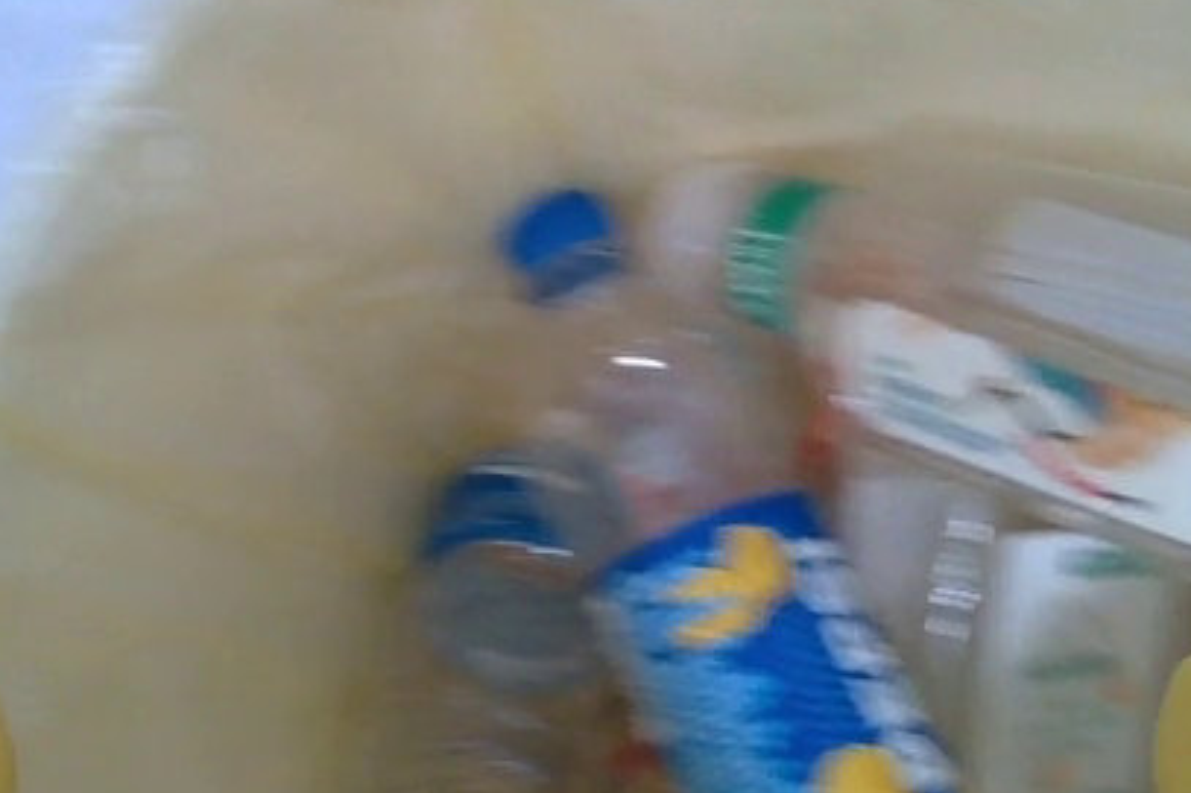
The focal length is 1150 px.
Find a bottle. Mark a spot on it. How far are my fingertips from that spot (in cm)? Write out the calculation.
Where the fingertips would meet: pixel (578, 724), depth ≈ 9.3 cm
Bottle: pixel (817, 776), depth ≈ 22.1 cm
Forward = object depth − fingertip depth = 22.1 − 9.3 = 12.8 cm
Right of the fingertips ≈ 4.8 cm
Down from the fingertips ≈ 5.9 cm
Total distance = √(forward² + right² + down²) = √(12.8² + 4.8² + 5.9²) = 14.9 cm
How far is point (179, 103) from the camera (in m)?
0.191
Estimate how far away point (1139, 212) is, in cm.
24.7
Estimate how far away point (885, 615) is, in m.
0.277
